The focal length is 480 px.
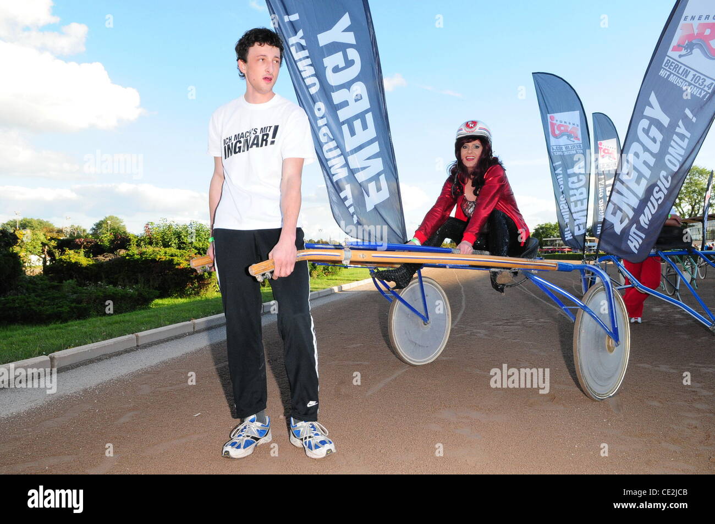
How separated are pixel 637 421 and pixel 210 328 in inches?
265

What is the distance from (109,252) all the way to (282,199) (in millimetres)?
19713

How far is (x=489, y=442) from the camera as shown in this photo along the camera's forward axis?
3111 mm

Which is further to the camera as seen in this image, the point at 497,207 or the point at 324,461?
the point at 497,207

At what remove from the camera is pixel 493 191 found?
452 centimetres

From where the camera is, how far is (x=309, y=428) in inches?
113

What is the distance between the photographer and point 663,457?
2.88 meters

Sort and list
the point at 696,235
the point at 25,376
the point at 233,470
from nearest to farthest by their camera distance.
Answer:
the point at 233,470
the point at 25,376
the point at 696,235

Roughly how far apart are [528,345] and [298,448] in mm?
4292

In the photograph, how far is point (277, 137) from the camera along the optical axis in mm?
2760

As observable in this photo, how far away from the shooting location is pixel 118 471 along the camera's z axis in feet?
9.08

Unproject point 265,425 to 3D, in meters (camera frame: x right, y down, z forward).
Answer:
(-0.57, 1.03, 3.03)

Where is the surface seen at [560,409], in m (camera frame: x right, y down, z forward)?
(1.58, 1.15, 3.77)

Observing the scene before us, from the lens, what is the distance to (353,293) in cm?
1523

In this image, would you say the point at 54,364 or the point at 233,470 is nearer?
the point at 233,470

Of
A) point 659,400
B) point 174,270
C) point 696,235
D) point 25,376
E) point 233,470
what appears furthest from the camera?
point 696,235

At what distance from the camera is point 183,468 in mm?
2775

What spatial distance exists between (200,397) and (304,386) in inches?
72.7

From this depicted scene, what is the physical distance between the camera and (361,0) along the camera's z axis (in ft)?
17.8

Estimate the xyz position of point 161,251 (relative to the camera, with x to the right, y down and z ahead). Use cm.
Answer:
(-629, -35, 1555)

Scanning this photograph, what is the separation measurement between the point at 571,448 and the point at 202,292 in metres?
13.5

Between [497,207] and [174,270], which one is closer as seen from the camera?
[497,207]

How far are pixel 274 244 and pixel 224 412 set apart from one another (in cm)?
169
